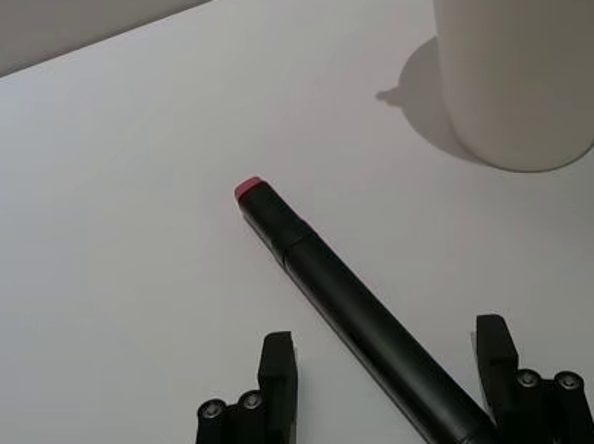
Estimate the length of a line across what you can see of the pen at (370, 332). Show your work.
True size ≈ 1.5 cm
Edges: (351, 350), (390, 315)
Size in the image = √((390 - 351)² + (350 - 315)²) = 52 px
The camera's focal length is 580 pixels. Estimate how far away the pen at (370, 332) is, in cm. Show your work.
Distance = focal length · true size / size in the image = 580 · 1.5 / 52 = 16.7 cm
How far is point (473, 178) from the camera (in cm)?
22.4
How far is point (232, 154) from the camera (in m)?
0.241
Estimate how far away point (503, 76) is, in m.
0.191
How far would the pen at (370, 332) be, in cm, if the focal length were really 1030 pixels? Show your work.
Distance = focal length · true size / size in the image = 1030 · 1.5 / 52 = 29.7 cm
